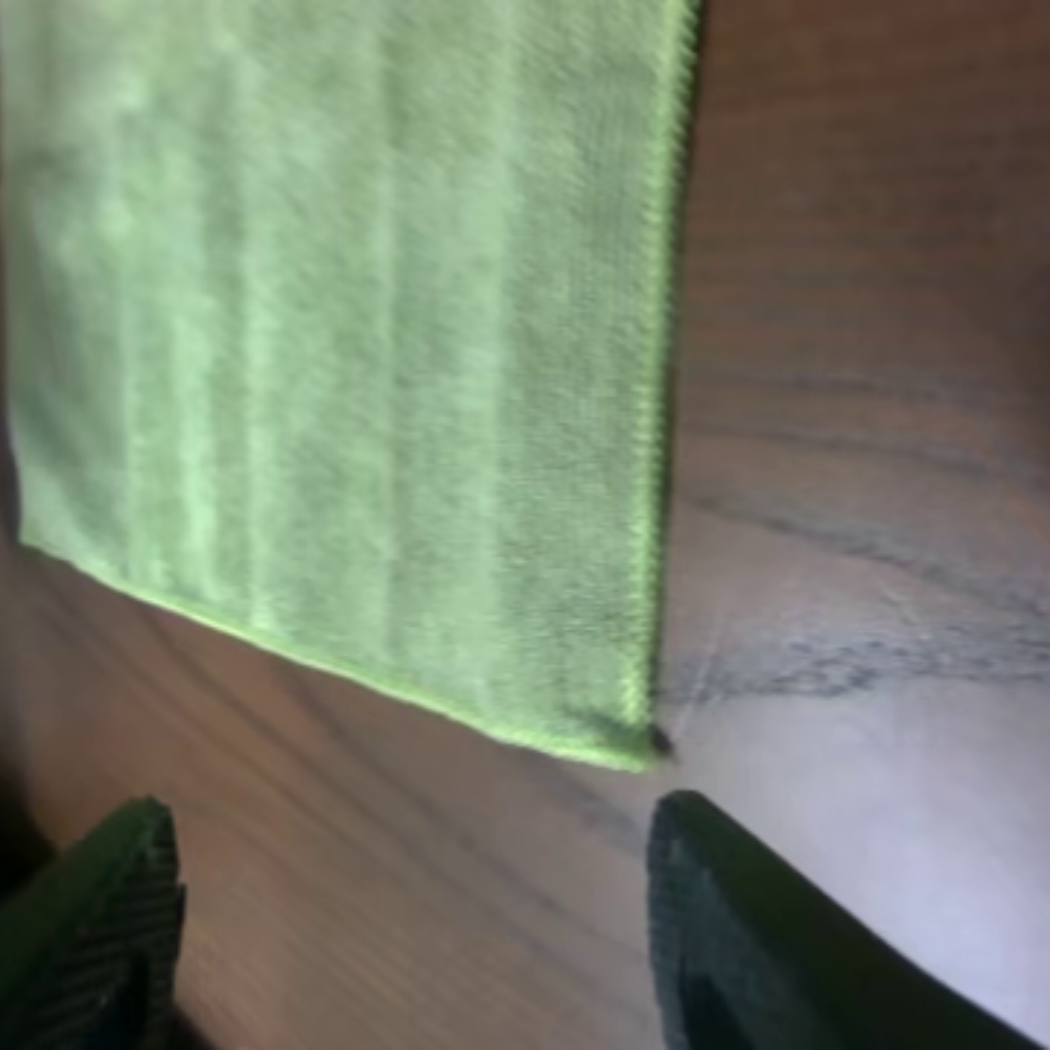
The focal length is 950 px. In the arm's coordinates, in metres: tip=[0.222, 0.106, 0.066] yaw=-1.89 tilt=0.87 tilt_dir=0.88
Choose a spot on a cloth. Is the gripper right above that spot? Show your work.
Cloth: at (339, 193)
Where the gripper would land: (781, 693)
Offset right in the image ≈ -0.110 m
Offset up in the image ≈ 0.090 m
Image right, in the arm's axes = (cos(yaw), sin(yaw)) = (cos(-1.89), sin(-1.89)) = (-0.314, -0.949)
Image up, in the arm's axes = (-sin(yaw), cos(yaw)) = (0.949, -0.314)
Move = offset right × image right + offset up × image up = -0.110 × (-0.314, -0.949) + 0.090 × (0.949, -0.314) = (0.120, 0.076) m
New position = tip + move = (0.222, 0.106) + (0.120, 0.076) = (0.342, 0.182) m
Distance to move = √(0.120² + 0.076²) = 0.142 m
Lined up (within 0.02 m)? 0.142 ≥ 0.02, so no
